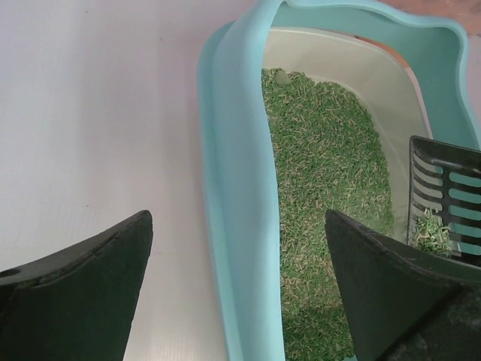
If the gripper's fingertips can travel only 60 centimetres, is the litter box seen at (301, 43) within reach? Yes
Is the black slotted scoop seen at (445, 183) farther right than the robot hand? Yes
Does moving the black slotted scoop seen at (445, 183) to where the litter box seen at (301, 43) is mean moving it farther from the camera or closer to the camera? Farther
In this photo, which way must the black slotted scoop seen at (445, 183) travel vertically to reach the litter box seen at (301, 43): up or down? Up
